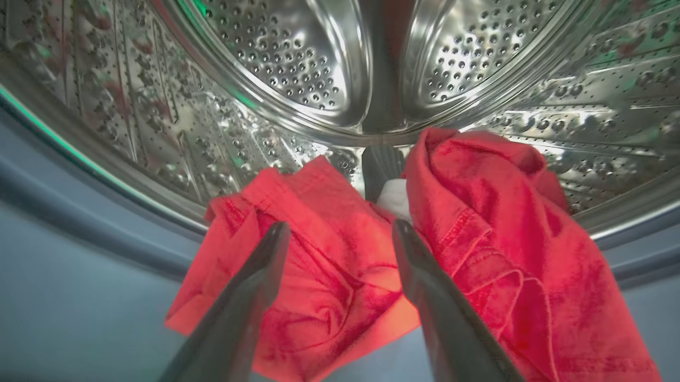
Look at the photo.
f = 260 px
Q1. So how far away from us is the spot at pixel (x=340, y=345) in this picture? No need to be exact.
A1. 130 mm

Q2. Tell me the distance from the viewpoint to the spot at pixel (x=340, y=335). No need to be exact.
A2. 131 mm

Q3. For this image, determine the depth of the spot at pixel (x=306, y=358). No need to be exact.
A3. 132 mm

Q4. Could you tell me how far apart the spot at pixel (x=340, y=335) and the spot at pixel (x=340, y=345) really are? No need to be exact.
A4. 5 mm

